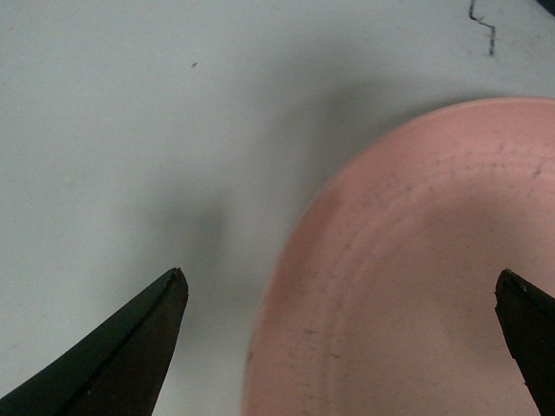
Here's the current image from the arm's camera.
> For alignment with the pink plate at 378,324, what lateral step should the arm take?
23 mm to the right, more or less.
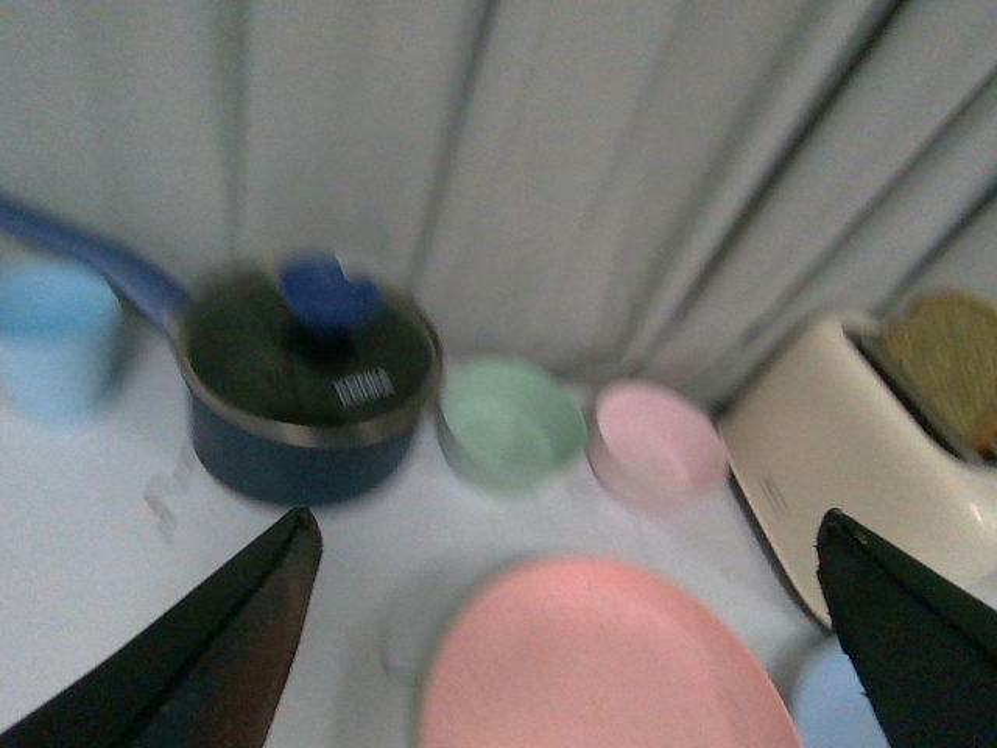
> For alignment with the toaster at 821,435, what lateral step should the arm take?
243 mm to the right, more or less.
